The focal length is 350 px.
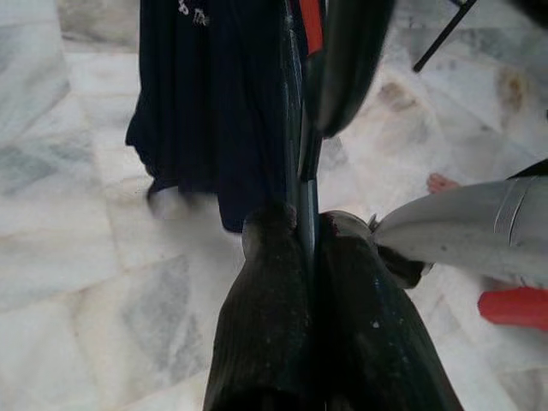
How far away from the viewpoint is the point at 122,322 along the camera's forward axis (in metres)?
0.703

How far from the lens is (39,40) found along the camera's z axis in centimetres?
84.4

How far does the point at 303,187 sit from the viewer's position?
83 millimetres

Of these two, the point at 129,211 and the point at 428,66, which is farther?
the point at 428,66

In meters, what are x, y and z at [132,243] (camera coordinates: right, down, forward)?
(-0.314, 0.085, 0.746)

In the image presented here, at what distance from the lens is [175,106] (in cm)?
36.2

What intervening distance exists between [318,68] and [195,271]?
736 mm

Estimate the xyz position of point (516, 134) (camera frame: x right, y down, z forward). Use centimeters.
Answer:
(72.0, -20.9, 103.0)

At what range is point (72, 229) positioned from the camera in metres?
0.730

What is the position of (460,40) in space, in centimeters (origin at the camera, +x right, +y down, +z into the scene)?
(58.5, -52.3, 109.5)

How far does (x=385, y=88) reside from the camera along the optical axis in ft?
3.237

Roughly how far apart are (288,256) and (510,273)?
12.59 inches

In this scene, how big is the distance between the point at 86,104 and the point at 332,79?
90.9cm

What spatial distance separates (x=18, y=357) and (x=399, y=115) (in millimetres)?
1045

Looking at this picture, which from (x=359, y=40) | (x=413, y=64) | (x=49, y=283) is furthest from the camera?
(x=413, y=64)

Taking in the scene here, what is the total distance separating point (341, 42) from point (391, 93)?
101.7 centimetres

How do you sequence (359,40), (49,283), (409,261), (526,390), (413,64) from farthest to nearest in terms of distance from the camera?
1. (413,64)
2. (526,390)
3. (49,283)
4. (409,261)
5. (359,40)

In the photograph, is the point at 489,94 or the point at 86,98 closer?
the point at 86,98

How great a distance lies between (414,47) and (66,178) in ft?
3.367

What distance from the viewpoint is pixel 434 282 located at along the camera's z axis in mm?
852

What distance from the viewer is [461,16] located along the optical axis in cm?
89.1

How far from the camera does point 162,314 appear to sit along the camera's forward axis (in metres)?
0.726

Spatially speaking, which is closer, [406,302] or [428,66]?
[406,302]
